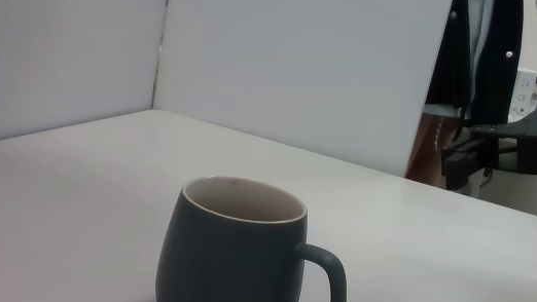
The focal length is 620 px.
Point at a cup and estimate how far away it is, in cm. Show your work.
Position in the image: (235, 251)
Opposite edges: (161, 254), (345, 280)
Size in the image = sqrt((345 - 161)^2 + (280 - 254)^2) = 186 px
Real size: about 11.5 cm
Depth = focal length * real size / size in the image = 620 * 11.5 / 186 = 38.3 cm
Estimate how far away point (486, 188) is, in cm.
181.8
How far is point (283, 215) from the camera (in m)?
0.416
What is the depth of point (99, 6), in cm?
78.8
